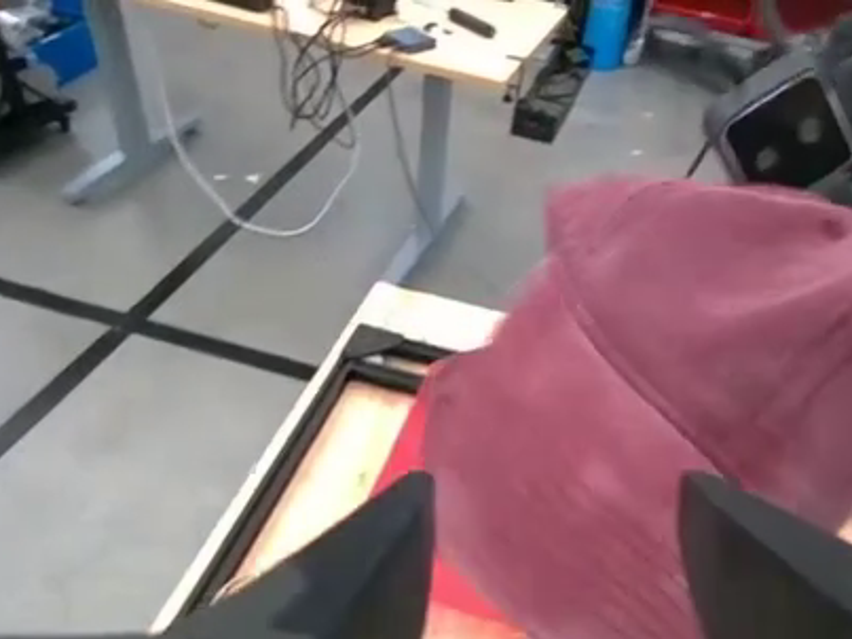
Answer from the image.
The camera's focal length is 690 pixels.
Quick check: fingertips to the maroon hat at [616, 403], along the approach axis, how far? 1.6 inches.
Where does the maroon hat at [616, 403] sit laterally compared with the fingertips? Right 0.6 inches.
